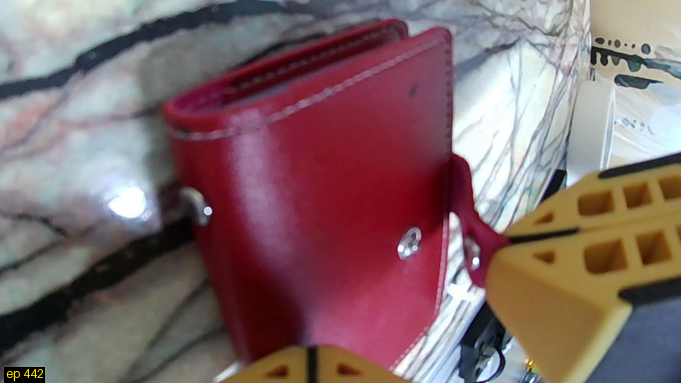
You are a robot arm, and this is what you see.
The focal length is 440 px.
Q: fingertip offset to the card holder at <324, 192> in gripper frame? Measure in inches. right: 0.3 inches, up: 1.5 inches, forward: 0.3 inches
